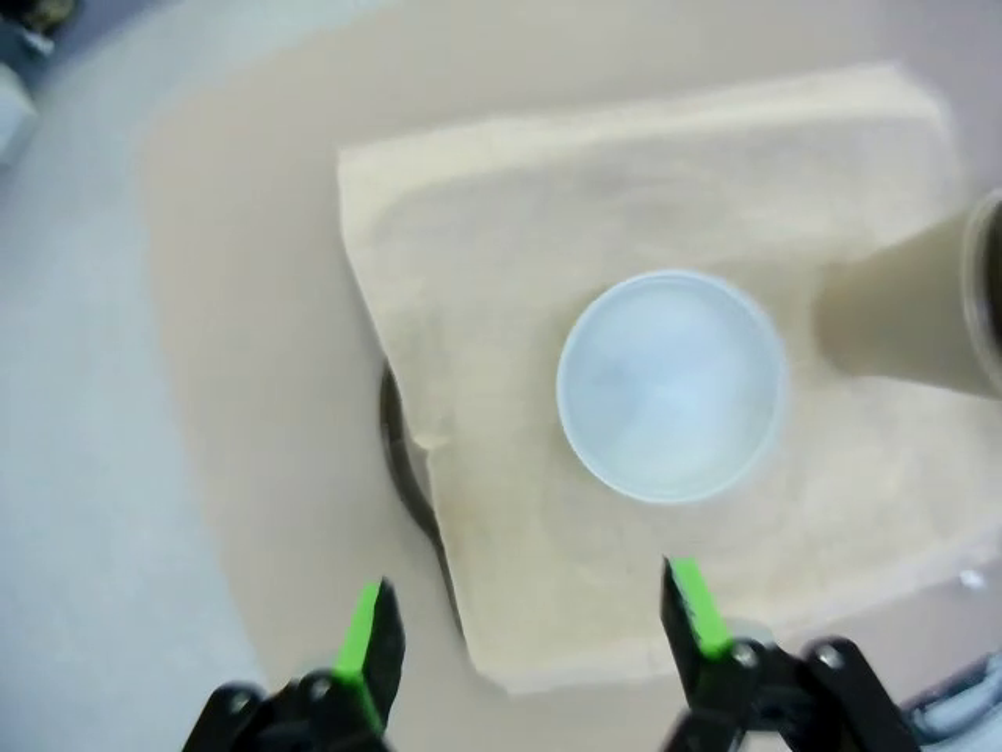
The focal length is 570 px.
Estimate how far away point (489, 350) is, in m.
0.314
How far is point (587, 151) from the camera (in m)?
0.304
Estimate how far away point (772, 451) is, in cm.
32.6
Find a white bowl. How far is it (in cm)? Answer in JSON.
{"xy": [674, 376], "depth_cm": 30.3}
